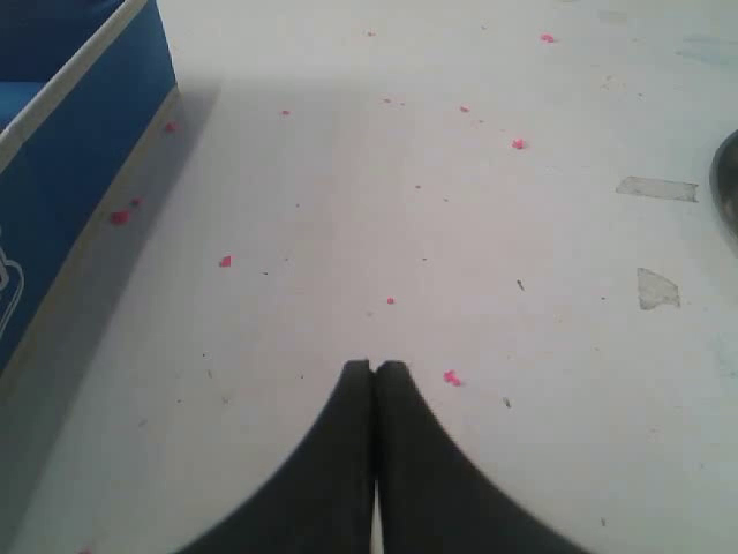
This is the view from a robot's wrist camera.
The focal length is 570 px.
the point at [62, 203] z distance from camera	30.2 cm.
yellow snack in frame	False.
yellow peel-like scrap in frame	False.
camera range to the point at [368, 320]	29.4 cm.
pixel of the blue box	[69, 149]
